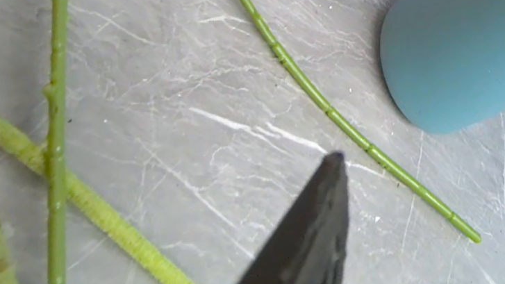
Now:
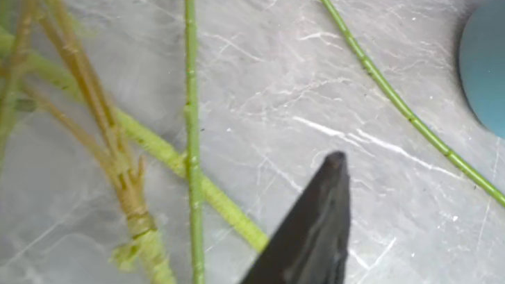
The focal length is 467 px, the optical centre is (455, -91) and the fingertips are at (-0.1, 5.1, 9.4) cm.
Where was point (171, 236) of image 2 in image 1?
[19, 251]
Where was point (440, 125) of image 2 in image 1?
[360, 119]
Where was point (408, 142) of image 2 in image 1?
[325, 136]
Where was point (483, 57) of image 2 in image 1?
[407, 45]
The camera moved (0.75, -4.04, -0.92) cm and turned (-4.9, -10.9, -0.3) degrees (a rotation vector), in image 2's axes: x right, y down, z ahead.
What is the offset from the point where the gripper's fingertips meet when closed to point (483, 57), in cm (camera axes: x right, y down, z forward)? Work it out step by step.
In image 1: (407, 45)
Lens distortion: small
Without the rotation = (407, 45) rotated by (4.9, 10.9, 0.3) degrees = (496, 2)
Disparity in y = 2 − 57 = -55 px
Pixels from centre = 2 − (-91) = 93 px
Depth = (focal length × move down − pixels from centre × move ahead) ÷ disparity = (467 × (-4.04) − 93 × (-0.92)) ÷ (-55) = (-1886.68 − (-85.56)) ÷ (-55) = -1801.12 ÷ (-55) = 32.7 cm
Right of the camera ≈ 1.9 cm
Down from the camera ≈ 9.7 cm
Offset = (right, down, depth) − fingertips = (1.9, 9.7, 32.7) − (-0.1, 5.1, 9.4) = (2.0, 4.6, 23.3) cm
Would the fingertips close on that exact spot? no
